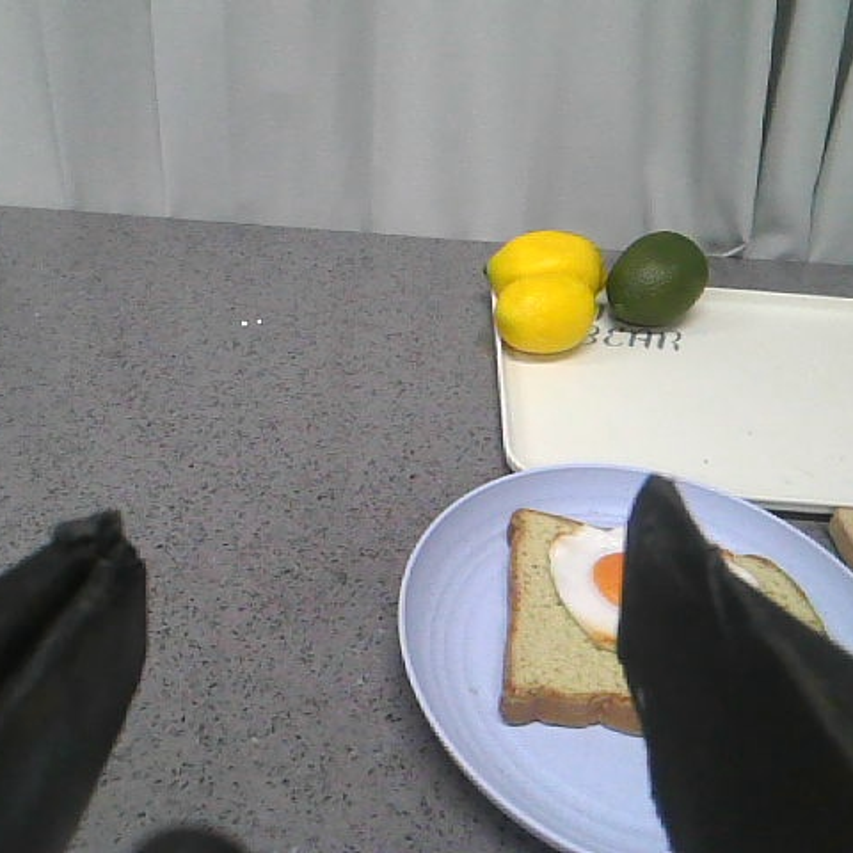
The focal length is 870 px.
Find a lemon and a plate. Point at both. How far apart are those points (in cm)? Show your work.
Lemon: at (546, 311), depth: about 59.4 cm
Plate: at (573, 786), depth: about 35.0 cm
Gap in the image plane: about 21.2 cm
Depth gap = 59.4 - 35.0 = 24.4 cm
Total distance = sqrt(gap in the image plane^2 + depth gap^2) = sqrt(21.2^2 + 24.4^2) = 32.3 cm
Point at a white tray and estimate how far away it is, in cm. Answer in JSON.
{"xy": [786, 400], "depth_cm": 59.4}
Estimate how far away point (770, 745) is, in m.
0.080
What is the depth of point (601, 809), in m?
0.343
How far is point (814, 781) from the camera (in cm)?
7.4
